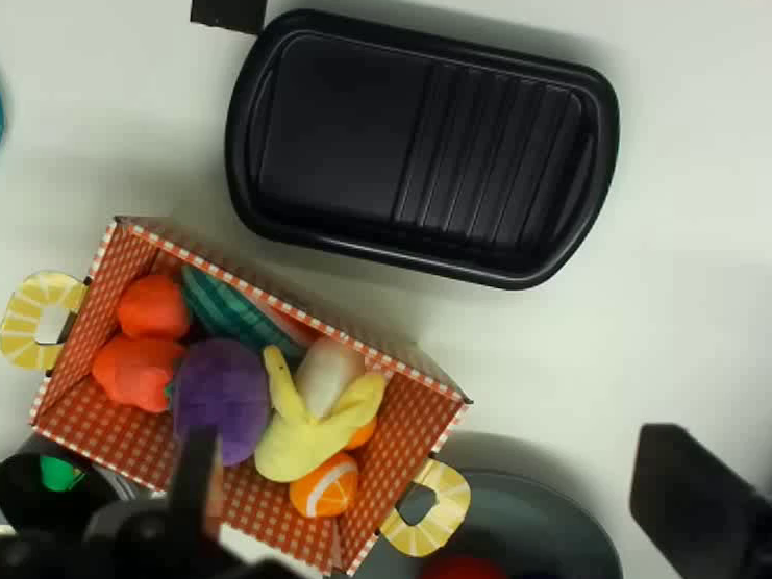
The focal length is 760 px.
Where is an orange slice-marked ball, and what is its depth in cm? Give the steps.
Position in the image: (325, 485)
Edges: (297, 511), (358, 472)
Apparent size = sqrt((358 - 297)^2 + (511 - 472)^2) = 72 px
Real size ≈ 5.5 cm
Depth = focal length * real size / apparent size = 760 * 5.5 / 72 = 58.1 cm
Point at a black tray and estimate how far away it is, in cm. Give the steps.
Position in the image: (335, 131)
Edges: (227, 111), (608, 191)
Apparent size = sqrt((608 - 227)^2 + (191 - 111)^2) = 389 px
Real size ≈ 26.5 cm
Depth = focal length * real size / apparent size = 760 * 26.5 / 389 = 51.8 cm
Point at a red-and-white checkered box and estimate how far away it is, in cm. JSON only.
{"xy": [414, 418], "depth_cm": 55.6}
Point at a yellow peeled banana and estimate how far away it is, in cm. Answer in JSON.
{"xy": [294, 446], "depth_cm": 53.3}
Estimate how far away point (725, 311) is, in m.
0.56
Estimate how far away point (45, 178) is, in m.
0.58
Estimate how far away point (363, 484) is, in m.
0.59
